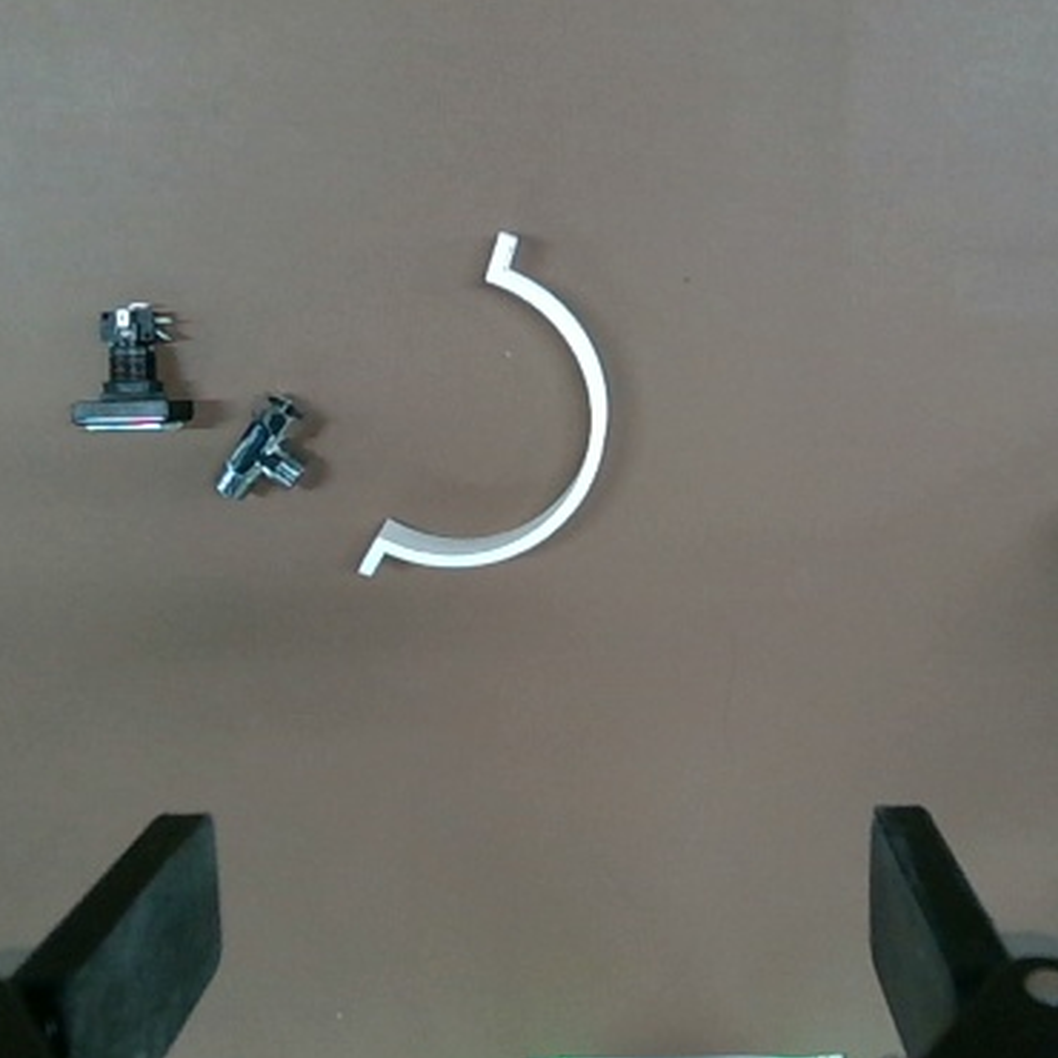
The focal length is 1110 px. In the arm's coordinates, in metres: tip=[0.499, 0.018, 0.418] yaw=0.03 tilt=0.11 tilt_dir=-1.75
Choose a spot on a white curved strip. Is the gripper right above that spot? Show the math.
White curved strip: pixel (599, 413)
Spot straight below the gripper: (619, 374)
Offset right in the image: about -0.011 m
Offset up in the image: about -0.018 m
Image right, in the arm's axes = (cos(yaw), sin(yaw)) = (cos(0.03), sin(0.03)) = (1.000, 0.030)
Image up, in the arm's axes = (-sin(yaw), cos(yaw)) = (-0.030, 1.000)
Move = offset right * image right + offset up * image up = -0.011 * (1.000, 0.030) + (-0.018) * (-0.030, 1.000) = (-0.010, -0.018) m
Target = tip + move = (0.499, 0.018) + (-0.010, -0.018) = (0.489, 0.000) m
Distance to move = sqrt((-0.010)^2 + (-0.018)^2) = 0.021 m
Lined up (within 0.02 m)? 0.021 >= 0.02, so no
